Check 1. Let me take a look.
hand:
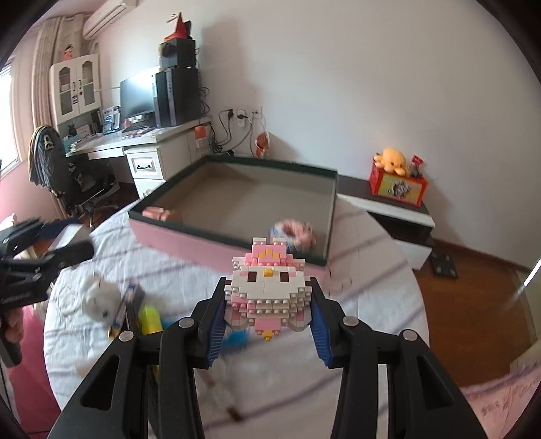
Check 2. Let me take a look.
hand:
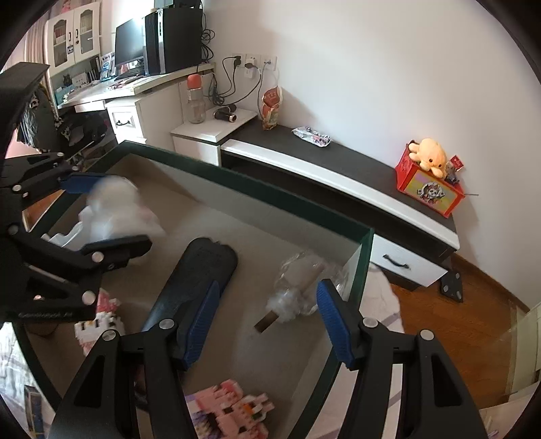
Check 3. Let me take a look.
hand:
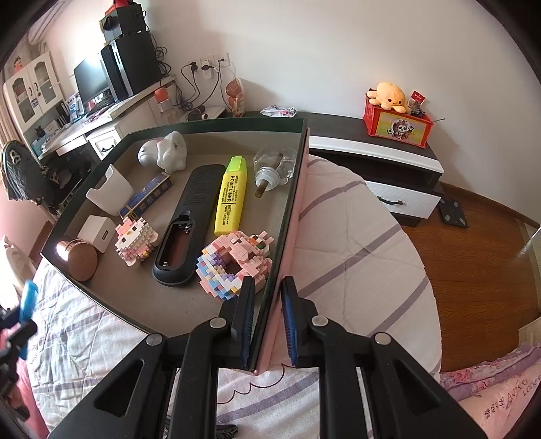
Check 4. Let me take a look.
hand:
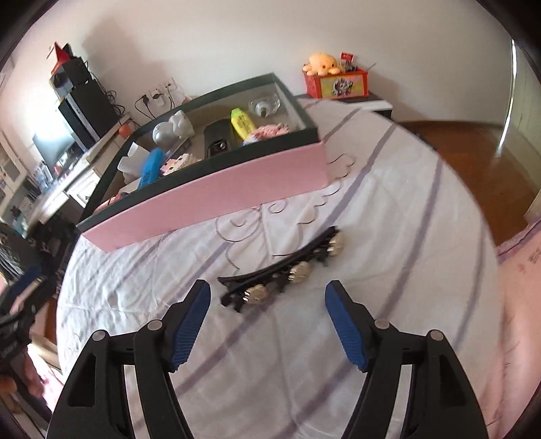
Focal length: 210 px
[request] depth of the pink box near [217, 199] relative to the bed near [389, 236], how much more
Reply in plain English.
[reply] Roughly 4.2 centimetres.
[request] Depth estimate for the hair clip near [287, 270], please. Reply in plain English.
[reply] About 13.0 centimetres from the camera.
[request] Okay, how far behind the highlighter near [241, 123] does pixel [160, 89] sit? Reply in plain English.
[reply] By about 66.3 centimetres.
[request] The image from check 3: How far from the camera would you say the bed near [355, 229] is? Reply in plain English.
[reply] Around 17.9 centimetres.
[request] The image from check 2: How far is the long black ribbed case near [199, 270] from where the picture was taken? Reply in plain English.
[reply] It's 15.5 centimetres away.
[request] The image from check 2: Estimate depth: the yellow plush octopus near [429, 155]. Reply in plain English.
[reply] I'd say 61.9 centimetres.
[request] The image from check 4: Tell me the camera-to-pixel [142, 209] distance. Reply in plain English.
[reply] Roughly 16.9 centimetres.
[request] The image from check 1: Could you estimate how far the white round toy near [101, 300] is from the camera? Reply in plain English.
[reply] I'd say 16.4 centimetres.
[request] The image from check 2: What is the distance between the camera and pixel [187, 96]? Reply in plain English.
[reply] Looks like 83.6 centimetres.
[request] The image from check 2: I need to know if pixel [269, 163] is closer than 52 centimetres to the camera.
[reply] No
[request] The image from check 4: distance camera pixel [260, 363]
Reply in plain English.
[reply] Depth: 10.8 centimetres.
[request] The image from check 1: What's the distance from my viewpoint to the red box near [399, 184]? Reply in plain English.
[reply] 96.4 centimetres, roughly.
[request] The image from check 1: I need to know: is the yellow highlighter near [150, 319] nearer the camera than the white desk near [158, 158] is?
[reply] Yes
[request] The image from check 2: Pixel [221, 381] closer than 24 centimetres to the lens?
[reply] Yes
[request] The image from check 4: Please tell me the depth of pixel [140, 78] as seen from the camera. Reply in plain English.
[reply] Roughly 82.1 centimetres from the viewpoint.
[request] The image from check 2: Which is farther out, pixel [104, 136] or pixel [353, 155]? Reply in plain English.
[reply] Pixel [104, 136] is farther.
